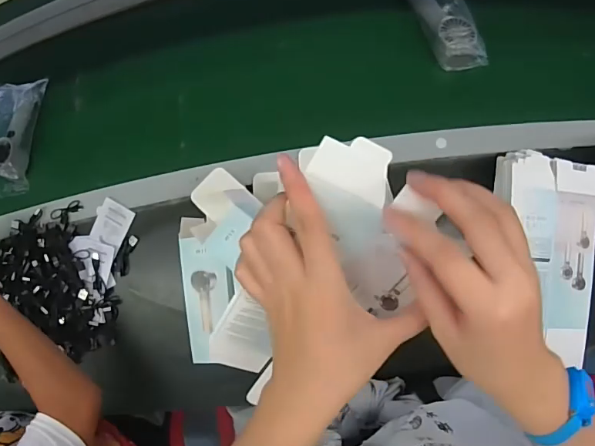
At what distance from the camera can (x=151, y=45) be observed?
694mm

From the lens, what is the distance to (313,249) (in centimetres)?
27.8

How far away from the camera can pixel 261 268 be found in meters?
0.293

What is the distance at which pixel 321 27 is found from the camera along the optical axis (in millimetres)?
675

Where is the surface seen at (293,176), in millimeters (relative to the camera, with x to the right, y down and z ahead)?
(-3, -27, 278)

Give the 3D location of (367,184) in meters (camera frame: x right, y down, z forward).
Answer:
(0.042, -0.023, 0.282)

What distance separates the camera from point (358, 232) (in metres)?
0.306

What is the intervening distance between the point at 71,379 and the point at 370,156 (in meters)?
0.451

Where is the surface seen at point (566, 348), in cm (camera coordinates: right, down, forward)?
(32.2, 14.3, 48.6)

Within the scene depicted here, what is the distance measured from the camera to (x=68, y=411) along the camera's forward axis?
1.608ft

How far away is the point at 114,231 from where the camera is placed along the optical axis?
663mm

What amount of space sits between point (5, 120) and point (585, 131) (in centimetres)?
91.4

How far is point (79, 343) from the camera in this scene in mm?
653

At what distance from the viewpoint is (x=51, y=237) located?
651 mm
